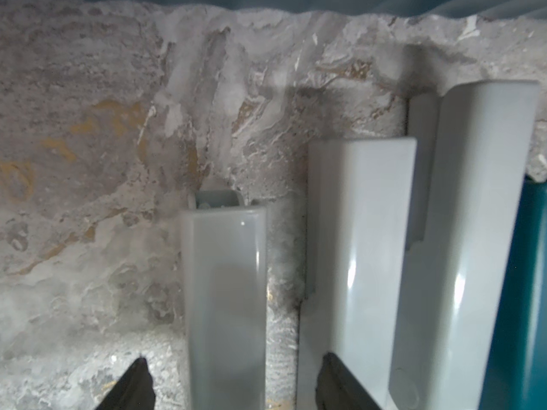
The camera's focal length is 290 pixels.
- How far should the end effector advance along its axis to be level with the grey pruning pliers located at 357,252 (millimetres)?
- ~18 mm.
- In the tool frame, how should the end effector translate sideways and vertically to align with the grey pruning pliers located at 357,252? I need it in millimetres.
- 41 mm right and 30 mm up.
